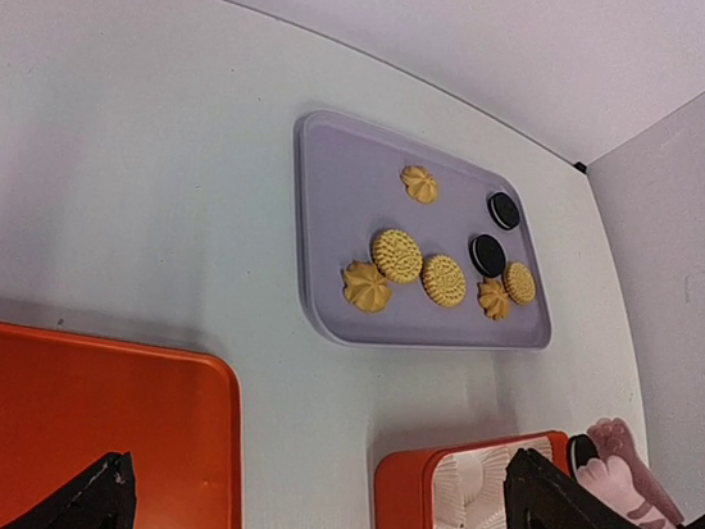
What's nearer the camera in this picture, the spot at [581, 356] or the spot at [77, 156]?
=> The spot at [77, 156]
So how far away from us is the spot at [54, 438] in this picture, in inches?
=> 8 inches
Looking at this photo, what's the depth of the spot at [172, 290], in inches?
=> 10 inches
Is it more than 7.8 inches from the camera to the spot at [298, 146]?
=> Yes
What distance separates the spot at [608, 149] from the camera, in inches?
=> 29 inches
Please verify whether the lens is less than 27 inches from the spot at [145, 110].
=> Yes
